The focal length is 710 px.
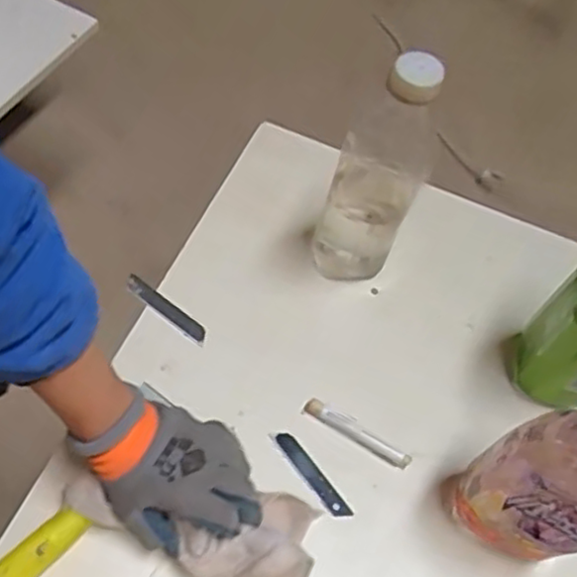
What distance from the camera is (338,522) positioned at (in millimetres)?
579

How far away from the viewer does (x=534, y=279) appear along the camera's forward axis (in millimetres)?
755

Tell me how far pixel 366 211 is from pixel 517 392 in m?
0.222

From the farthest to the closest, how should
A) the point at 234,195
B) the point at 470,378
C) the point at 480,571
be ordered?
the point at 234,195 → the point at 470,378 → the point at 480,571

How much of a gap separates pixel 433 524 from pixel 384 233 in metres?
0.270

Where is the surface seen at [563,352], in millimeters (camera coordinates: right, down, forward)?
(228, 58, 625)

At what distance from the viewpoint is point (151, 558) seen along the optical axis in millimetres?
529

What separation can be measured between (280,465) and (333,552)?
0.087 metres

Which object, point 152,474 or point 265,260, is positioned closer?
point 152,474

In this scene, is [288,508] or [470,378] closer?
[288,508]

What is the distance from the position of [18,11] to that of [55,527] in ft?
3.544

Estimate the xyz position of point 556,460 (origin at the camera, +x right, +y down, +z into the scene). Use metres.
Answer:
(0.181, 0.119, 0.496)

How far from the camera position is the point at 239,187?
785mm

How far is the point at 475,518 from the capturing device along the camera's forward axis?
56.4 centimetres

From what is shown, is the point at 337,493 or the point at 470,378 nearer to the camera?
the point at 337,493

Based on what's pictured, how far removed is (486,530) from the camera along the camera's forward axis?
56.1 cm

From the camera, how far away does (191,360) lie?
65.2cm

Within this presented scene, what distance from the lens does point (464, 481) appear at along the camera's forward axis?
23.09 inches

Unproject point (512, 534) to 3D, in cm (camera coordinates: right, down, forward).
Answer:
(17.1, 19.1, 54.7)

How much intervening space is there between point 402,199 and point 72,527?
42.3 centimetres

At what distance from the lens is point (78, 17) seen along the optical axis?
1262 millimetres

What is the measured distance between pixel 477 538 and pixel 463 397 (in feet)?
0.469

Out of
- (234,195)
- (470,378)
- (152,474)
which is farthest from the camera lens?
(234,195)
